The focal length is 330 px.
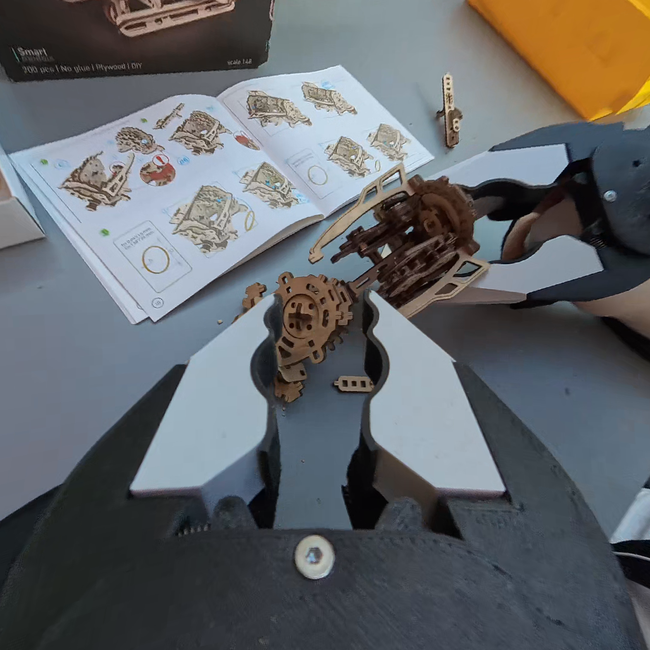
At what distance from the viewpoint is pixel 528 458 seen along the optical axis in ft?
0.223

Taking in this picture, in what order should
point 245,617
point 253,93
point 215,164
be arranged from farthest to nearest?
point 253,93
point 215,164
point 245,617

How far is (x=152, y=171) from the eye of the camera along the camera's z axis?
0.736 ft

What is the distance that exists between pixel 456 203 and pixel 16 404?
0.786 feet

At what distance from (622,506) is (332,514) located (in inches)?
8.25

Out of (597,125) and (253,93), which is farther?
(253,93)

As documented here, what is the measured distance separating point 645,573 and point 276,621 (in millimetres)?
270

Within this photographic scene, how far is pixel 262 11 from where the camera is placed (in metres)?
0.269

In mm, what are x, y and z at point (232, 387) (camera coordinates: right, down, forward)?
(-24, 16, 86)

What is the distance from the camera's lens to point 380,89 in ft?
1.149

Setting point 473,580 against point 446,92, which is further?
point 446,92

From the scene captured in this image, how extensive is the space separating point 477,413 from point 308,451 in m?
0.133

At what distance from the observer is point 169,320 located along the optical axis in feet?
0.657

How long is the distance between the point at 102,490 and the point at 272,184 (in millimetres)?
224

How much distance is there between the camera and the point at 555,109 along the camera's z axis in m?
0.442

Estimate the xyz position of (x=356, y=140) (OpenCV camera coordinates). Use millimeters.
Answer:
(28, -168, 304)

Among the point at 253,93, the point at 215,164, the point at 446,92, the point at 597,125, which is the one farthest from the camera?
the point at 446,92

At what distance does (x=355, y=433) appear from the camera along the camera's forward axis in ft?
0.668

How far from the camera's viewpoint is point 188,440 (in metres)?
0.072

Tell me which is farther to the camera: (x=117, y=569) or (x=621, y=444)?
(x=621, y=444)

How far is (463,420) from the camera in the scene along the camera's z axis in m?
0.076

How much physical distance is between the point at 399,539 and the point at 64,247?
0.237 m

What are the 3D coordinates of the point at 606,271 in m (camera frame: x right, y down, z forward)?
(0.149, -0.029, 0.177)
